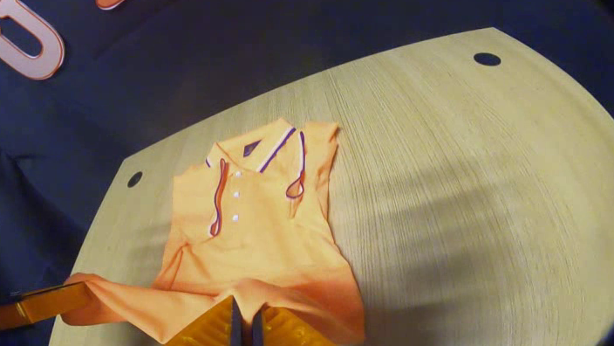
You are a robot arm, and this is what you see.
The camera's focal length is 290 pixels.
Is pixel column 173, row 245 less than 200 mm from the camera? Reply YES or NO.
NO
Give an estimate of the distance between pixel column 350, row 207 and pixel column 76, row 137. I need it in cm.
79.6 cm
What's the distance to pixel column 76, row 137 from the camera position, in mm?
612 mm
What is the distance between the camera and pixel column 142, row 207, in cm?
49.3 cm
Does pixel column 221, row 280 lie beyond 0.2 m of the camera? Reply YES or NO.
YES
